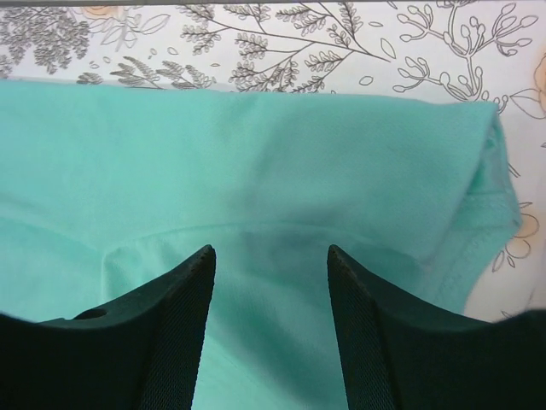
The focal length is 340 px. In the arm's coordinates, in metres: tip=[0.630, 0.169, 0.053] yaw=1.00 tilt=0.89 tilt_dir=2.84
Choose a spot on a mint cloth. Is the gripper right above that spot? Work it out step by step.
Mint cloth: at (256, 155)
Spot straight below the gripper: (284, 245)
Gap right in the image ≈ -0.016 m
Gap up in the image ≈ 0.047 m
Image right, in the arm's axes = (cos(yaw), sin(yaw)) = (cos(1.00), sin(1.00)) = (0.540, 0.841)
Image up, in the arm's axes = (-sin(yaw), cos(yaw)) = (-0.841, 0.540)
Move = gap right × image right + gap up × image up = -0.016 × (0.540, 0.841) + 0.047 × (-0.841, 0.540) = (-0.048, 0.012) m
New position = tip + move = (0.630, 0.169) + (-0.048, 0.012) = (0.582, 0.181) m
Length of the move = √((-0.048)² + 0.012²) = 0.049 m
Lined up (within 0.02 m)? 0.049 ≥ 0.02, so no
